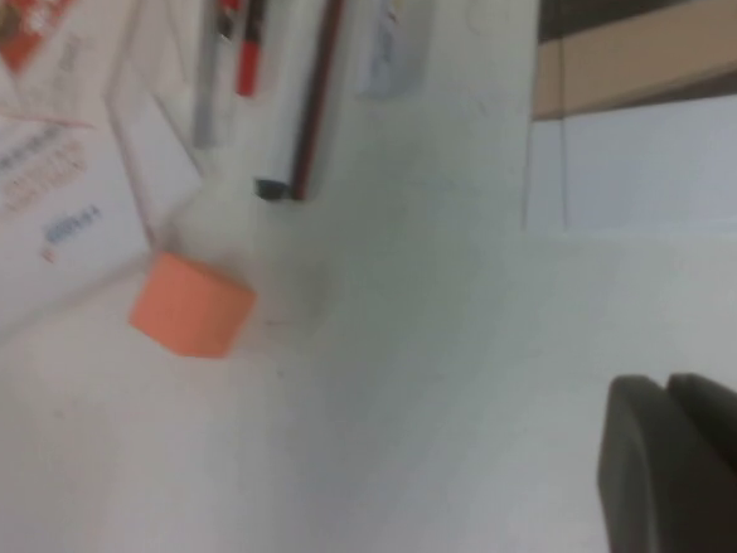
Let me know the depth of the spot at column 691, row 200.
29.2 cm
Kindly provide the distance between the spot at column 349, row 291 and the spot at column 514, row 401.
8.7 cm
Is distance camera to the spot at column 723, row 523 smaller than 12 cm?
Yes
